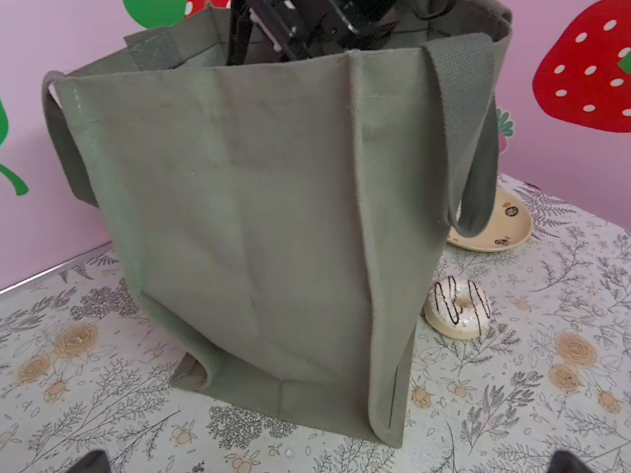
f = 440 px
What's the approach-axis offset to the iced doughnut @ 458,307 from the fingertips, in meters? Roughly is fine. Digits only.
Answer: 0.29
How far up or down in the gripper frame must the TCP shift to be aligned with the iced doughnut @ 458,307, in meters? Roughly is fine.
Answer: down 0.19
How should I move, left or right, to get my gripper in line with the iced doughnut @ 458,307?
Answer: right
